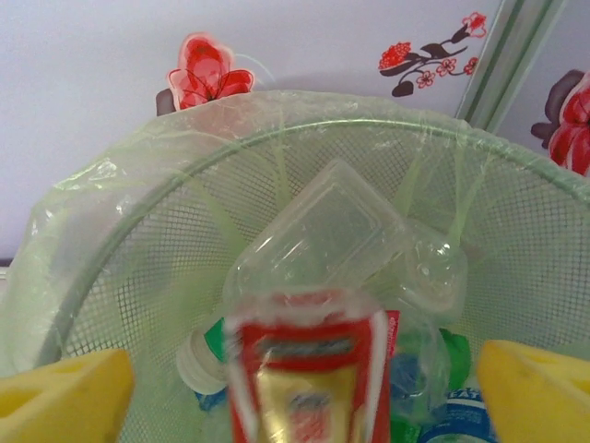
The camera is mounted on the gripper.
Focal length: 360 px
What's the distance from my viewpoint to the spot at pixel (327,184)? 22.2 cm.
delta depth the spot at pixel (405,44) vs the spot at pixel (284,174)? 10.3 cm.
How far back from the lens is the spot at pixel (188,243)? 19.8 cm.
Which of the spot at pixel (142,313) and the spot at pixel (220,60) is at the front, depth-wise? The spot at pixel (142,313).
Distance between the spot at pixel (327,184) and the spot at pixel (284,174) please 2.7 cm.
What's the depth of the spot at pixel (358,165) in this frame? 22.0 cm.
